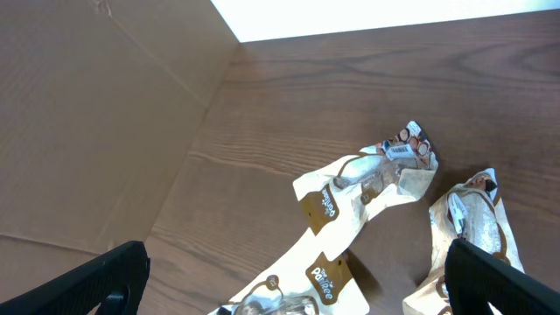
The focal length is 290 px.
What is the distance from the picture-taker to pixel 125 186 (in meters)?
0.559

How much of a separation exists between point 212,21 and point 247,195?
0.452 metres

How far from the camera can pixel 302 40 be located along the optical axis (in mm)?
683

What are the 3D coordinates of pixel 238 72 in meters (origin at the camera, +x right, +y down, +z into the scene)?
(-0.113, -0.222, 0.734)

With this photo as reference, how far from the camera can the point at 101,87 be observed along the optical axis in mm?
506

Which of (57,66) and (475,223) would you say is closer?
(475,223)

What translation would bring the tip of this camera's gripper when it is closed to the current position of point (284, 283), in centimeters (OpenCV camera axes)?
(0.5, 16.1, 34.3)

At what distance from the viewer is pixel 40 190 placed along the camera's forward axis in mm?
447

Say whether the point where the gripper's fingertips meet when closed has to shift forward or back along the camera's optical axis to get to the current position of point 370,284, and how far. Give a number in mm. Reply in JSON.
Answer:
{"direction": "forward", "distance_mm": 294}

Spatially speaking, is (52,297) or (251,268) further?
(251,268)

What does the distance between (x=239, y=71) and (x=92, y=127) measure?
1.204 ft

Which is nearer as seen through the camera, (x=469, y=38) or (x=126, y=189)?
(x=469, y=38)

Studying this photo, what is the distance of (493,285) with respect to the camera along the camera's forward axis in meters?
0.065

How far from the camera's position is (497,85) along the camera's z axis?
0.438m

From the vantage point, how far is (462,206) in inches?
13.23

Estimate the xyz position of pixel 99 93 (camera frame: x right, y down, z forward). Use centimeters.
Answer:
(-32.8, -11.6, 50.5)

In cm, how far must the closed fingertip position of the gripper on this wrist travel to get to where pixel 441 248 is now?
34.5

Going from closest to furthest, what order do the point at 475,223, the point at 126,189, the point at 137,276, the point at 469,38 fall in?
1. the point at 137,276
2. the point at 475,223
3. the point at 469,38
4. the point at 126,189

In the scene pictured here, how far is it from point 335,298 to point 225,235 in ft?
0.764

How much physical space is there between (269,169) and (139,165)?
0.270m

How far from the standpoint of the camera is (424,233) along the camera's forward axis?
1.276ft

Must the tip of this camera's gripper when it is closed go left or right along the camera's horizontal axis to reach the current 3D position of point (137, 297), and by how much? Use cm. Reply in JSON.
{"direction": "left", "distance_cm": 4.6}

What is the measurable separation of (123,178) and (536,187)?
2.182 ft

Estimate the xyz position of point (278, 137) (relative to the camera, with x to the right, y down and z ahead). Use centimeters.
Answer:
(-0.7, -4.1, 57.7)

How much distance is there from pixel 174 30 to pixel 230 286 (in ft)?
1.763

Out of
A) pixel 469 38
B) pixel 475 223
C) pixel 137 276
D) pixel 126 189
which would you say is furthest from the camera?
pixel 126 189

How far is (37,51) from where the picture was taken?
42.8cm
